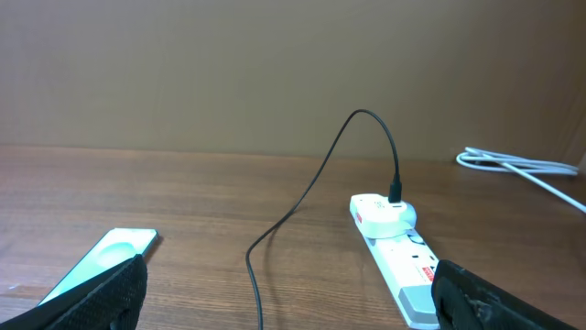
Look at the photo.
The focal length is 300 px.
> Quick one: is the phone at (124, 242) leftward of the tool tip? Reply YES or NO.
YES.
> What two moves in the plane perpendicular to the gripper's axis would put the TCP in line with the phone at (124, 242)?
Go 8.2 inches left and 6.8 inches down.
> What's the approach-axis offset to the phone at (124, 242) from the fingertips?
Roughly 8.8 inches ahead of the tips.
